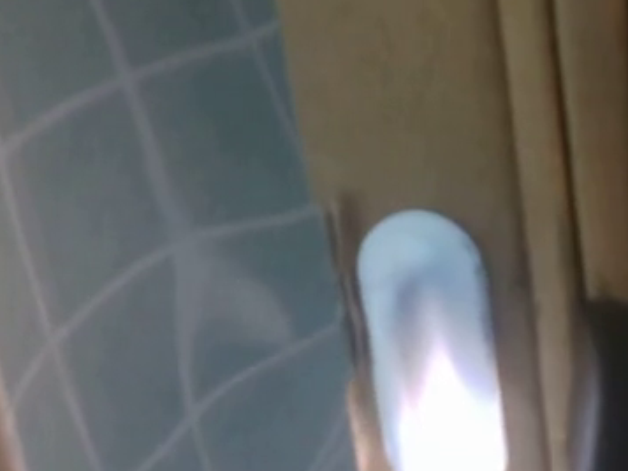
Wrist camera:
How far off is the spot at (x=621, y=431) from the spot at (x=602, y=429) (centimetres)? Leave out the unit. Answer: 0.2
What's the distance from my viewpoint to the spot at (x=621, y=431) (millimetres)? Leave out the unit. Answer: 81
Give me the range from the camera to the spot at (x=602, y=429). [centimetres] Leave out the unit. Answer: 8.3
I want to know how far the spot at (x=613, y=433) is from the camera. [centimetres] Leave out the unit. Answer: 8.1
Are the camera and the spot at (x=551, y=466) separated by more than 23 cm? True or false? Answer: false
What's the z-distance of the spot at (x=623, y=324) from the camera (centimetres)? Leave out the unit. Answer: 10.4
